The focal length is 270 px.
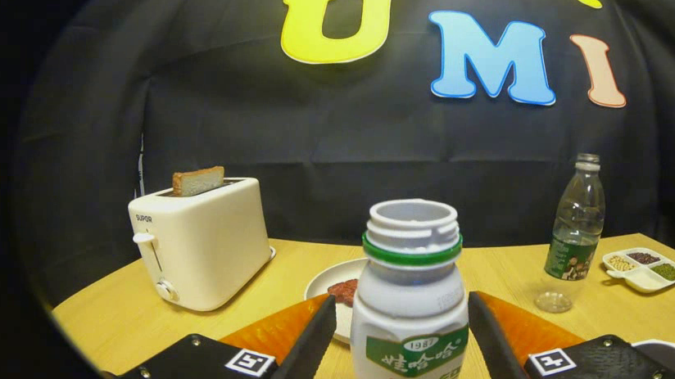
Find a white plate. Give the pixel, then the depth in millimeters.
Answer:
(333, 287), 338 millimeters

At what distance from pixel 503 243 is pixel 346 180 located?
410 millimetres

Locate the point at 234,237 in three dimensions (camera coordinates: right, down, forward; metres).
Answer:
(-0.149, 0.075, 0.356)

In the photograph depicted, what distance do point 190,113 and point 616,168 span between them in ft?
3.93

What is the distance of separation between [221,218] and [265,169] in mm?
286

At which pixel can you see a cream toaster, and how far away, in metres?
(200,242), 0.282 metres

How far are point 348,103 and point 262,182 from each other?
277mm

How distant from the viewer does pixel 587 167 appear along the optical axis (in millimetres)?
182

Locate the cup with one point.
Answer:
(663, 356)

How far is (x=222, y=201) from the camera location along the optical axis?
331 millimetres

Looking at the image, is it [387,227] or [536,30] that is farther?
[536,30]

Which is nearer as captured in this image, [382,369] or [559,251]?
[382,369]

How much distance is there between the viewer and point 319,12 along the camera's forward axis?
0.53 metres

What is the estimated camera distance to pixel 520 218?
1.726 feet

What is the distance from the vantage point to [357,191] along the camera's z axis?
573 millimetres

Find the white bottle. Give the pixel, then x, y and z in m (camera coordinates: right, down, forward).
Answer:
(409, 313), at (0.027, 0.059, 0.097)

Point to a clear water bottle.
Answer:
(577, 223)

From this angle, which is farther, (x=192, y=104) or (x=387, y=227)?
(x=192, y=104)

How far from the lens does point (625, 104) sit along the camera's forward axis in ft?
1.33

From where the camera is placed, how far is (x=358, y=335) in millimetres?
112

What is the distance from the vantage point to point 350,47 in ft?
1.74

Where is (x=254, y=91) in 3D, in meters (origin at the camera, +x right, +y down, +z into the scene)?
(-0.209, -0.258, 0.577)

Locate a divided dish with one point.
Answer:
[644, 268]
